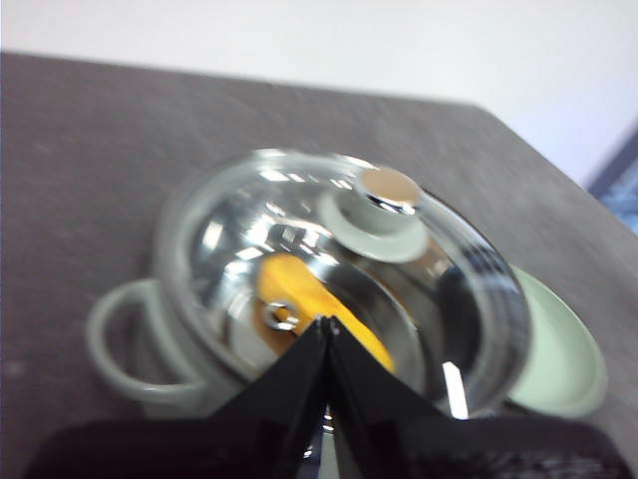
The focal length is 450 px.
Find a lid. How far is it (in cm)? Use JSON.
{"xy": [386, 246], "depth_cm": 25.6}
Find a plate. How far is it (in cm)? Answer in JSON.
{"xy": [561, 381], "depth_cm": 46.7}
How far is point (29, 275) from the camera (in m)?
0.370
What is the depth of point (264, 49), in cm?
76.6
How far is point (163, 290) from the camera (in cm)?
23.8
